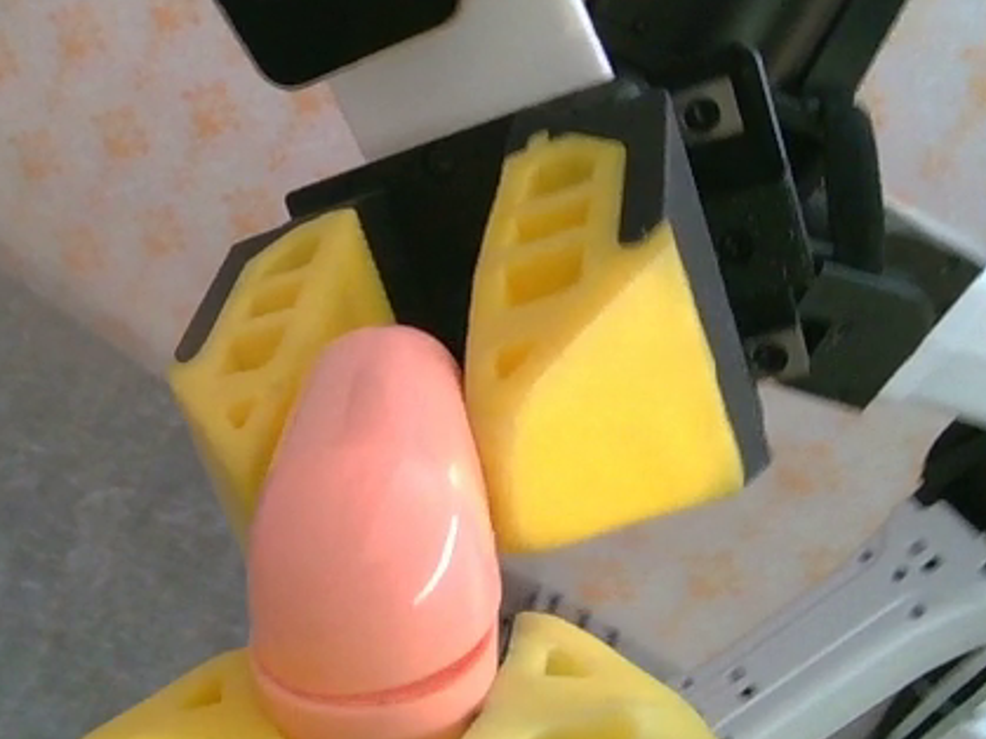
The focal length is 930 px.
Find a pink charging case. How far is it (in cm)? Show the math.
Position in the image: (377, 535)
Opposite edges: (250, 608), (497, 608)
Span in pixels = 497 - 250 = 247 px
True span ≈ 2.0 cm
Distance = focal length × true span / span in pixels = 930 × 2.0 / 247 = 7.5 cm
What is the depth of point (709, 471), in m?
0.106
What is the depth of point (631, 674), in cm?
8.0
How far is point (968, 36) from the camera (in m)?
0.607
